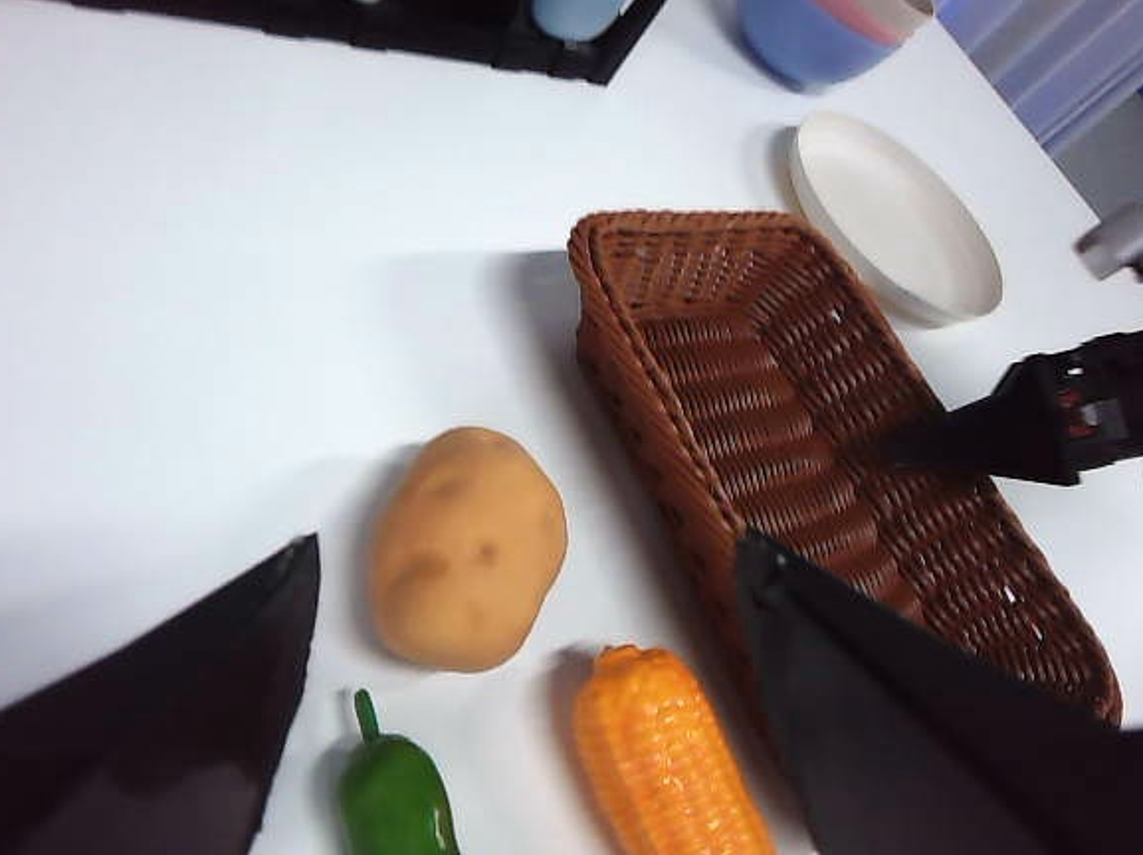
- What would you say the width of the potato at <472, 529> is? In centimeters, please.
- 6.3 cm
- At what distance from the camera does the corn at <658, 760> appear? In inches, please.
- 11.4 in
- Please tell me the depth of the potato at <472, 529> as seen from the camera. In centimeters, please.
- 30.1 cm
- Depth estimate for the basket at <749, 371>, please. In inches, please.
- 19.2 in
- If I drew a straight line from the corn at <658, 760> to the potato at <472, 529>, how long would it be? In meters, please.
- 0.095 m
